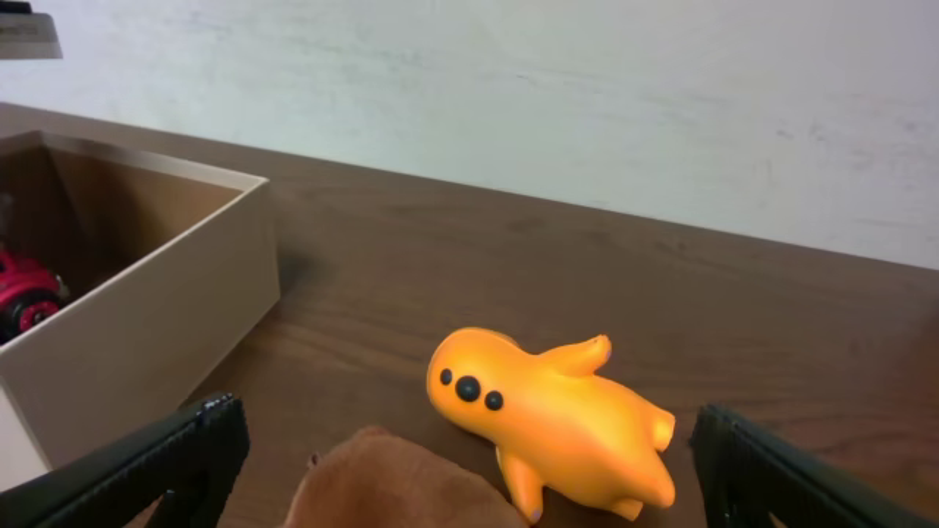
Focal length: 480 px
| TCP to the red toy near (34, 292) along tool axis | 18.9 cm |
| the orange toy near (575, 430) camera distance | 23.6 cm |
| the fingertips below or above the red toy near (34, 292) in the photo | Below |
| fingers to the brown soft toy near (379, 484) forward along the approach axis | 6.6 cm |
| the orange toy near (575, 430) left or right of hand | Right |
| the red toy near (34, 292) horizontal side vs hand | Left |
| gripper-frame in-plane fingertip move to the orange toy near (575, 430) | Right: 5.4 cm, down: 10.3 cm |
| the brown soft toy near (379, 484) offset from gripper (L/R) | Left: 3.5 cm |
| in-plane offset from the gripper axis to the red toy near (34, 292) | Left: 27.3 cm, down: 7.0 cm |
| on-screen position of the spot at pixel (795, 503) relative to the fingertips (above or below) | Below |
